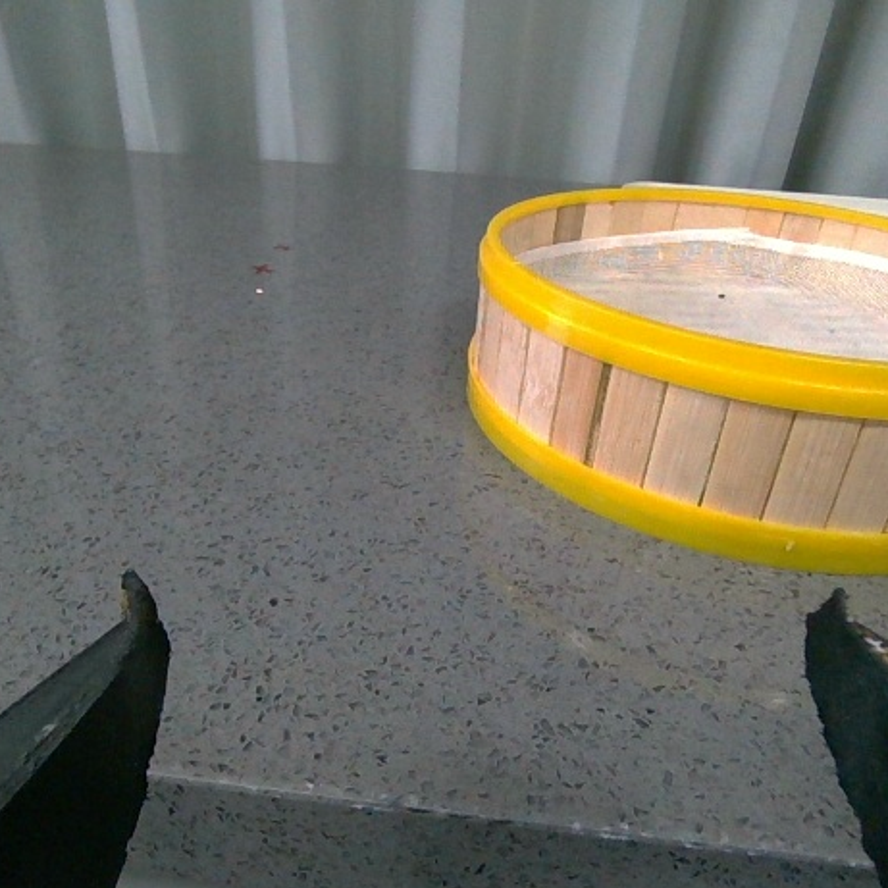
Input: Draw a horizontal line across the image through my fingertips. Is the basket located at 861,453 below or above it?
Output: Above.
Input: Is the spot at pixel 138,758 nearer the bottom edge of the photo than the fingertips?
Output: Yes.
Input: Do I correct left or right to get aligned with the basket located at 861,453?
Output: Right.
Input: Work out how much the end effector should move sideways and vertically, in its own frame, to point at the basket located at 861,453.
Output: 4.6in right and 1.2in down.
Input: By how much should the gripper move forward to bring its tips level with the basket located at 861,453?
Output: 4.2in.
